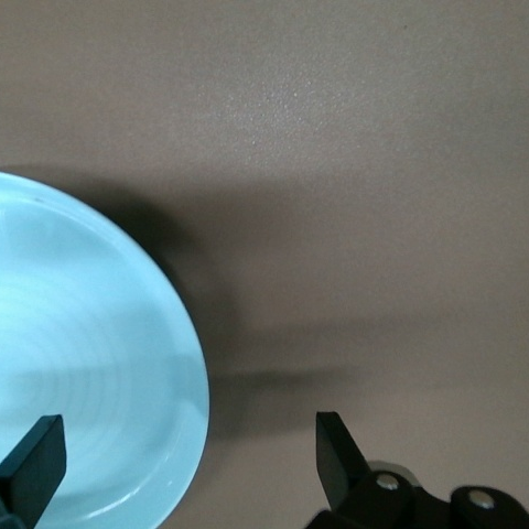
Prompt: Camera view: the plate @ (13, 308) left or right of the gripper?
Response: left

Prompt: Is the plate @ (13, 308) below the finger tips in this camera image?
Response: no

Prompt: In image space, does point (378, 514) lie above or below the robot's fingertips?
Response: below

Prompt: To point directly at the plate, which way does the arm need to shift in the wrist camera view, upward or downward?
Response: up

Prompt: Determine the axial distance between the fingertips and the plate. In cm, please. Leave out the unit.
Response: 2.7

